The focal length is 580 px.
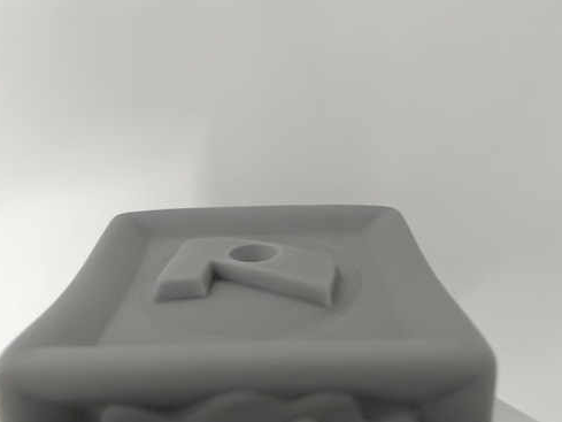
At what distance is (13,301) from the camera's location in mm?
144

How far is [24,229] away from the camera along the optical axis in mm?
139

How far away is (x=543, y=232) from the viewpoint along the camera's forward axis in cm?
14.0

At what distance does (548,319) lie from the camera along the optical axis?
0.481 ft

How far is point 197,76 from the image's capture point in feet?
0.423

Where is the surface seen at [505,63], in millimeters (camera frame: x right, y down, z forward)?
(49, -32, 129)

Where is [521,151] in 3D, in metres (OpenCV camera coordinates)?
(0.055, -0.014, 0.135)

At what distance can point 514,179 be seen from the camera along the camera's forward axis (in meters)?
0.136

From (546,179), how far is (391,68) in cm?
4.5

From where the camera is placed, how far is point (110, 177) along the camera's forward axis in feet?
0.444

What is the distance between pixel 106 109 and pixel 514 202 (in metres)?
0.097

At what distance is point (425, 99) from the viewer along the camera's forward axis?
0.430ft

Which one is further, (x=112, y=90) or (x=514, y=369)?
(x=514, y=369)

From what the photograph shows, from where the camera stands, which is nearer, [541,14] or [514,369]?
[541,14]

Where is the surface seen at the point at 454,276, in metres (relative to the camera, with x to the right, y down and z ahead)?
(0.042, 0.016, 0.143)

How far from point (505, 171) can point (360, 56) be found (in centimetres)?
4.3

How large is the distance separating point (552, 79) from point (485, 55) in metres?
0.016

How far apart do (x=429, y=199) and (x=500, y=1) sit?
0.045 metres

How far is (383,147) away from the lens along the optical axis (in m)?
0.134

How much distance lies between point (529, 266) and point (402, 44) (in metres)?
0.062
